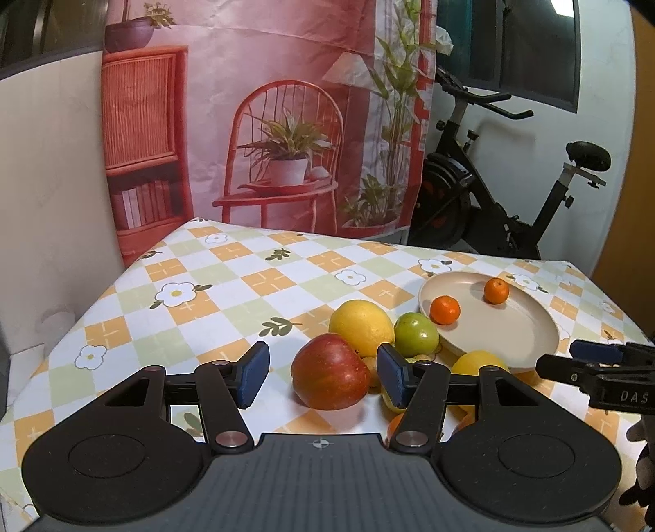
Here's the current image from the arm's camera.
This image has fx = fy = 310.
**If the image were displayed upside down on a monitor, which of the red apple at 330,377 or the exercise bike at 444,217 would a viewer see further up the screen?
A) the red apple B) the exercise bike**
A

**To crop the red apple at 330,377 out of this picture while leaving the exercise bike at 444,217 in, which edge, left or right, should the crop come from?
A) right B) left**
B

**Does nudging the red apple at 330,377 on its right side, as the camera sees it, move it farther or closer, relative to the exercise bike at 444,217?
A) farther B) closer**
A

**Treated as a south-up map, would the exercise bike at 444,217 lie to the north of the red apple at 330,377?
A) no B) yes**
A

